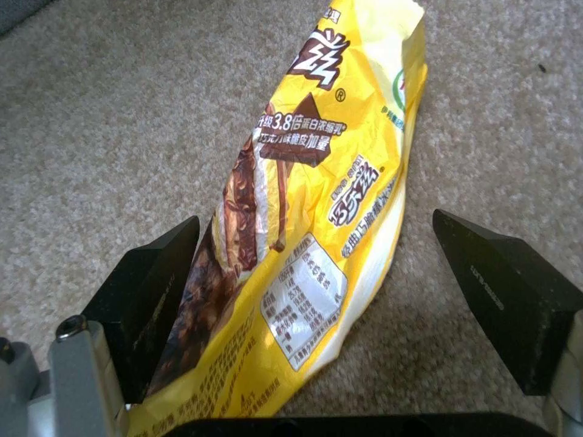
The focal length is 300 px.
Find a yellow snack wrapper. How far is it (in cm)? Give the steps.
Position in the image: (316, 201)
Endpoints: (223, 198), (388, 268)
Span in the image = sqrt((388 - 223)^2 + (268 - 198)^2) = 179 px
Actual span: about 7.2 cm
Depth = focal length * actual span / span in the image = 300 * 7.2 / 179 = 12.1 cm
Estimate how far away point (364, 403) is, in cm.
12.0
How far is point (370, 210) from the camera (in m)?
0.122
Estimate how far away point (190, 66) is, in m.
0.181
